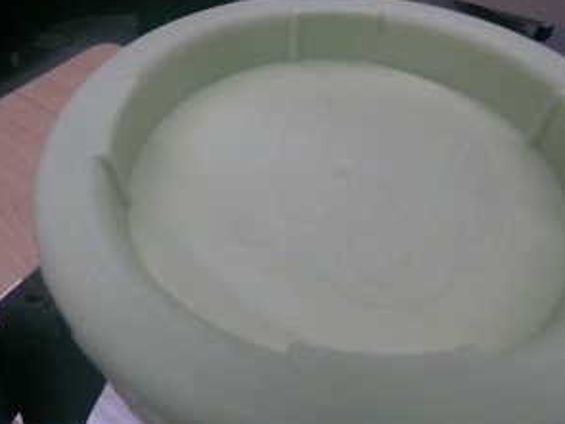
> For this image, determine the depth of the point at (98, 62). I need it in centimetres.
~50.1 centimetres
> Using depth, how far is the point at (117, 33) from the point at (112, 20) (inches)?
~4.9 inches
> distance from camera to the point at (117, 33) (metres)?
~1.649 metres
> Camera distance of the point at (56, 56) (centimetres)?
~158.2 centimetres
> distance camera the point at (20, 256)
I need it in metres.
~0.327 metres
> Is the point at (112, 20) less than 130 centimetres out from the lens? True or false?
false
